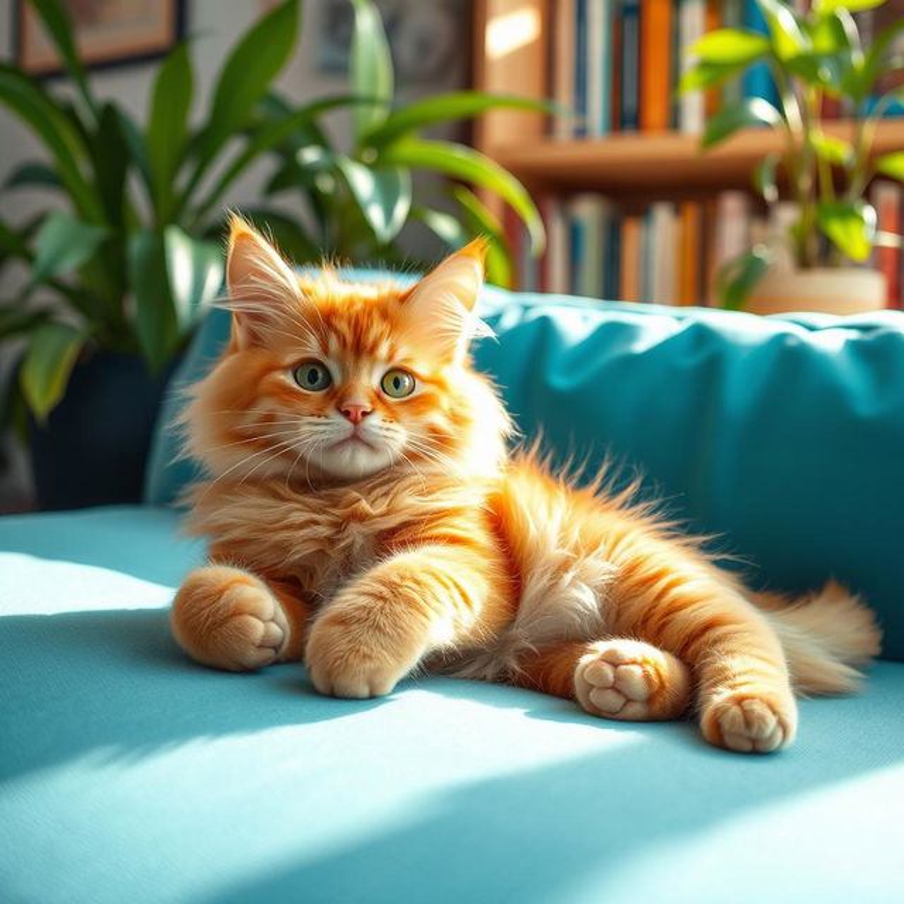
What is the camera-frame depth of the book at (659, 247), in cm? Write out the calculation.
Edge pixels: (663, 202), (660, 304)
Actual size parallel to the image plane ≈ 22.7 cm
Size in pixels = √((663 − 660)² + (304 − 202)²) = 102 px
Focal length ≈ 1020 px
Depth = focal length × actual size ÷ size in pixels = 1020 × 22.7 ÷ 102 = 227.0 cm
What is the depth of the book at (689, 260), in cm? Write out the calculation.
Edge pixels: (691, 201), (688, 306)
Actual size parallel to the image plane ≈ 23.1 cm
Size in pixels = √((691 − 688)² + (306 − 201)²) = 105 px
Depth = focal length × actual size ÷ size in pixels = 1020 × 23.1 ÷ 105 = 224.4 cm
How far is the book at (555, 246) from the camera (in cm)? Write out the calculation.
Edge pixels: (556, 200), (555, 293)
Actual size parallel to the image plane ≈ 21.5 cm
Size in pixels = √((556 − 555)² + (293 − 200)²) = 93 px
Depth = focal length × actual size ÷ size in pixels = 1020 × 21.5 ÷ 93 = 235.8 cm
